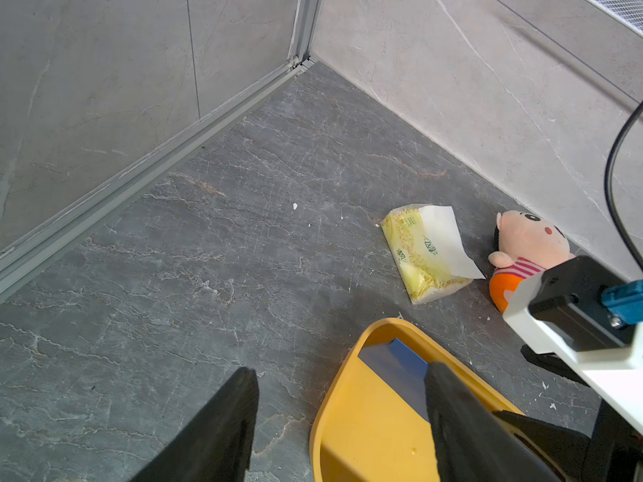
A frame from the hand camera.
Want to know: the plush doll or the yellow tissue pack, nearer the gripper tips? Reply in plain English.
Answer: The jaws are nearer to one of the plush doll and the yellow tissue pack, namely the yellow tissue pack.
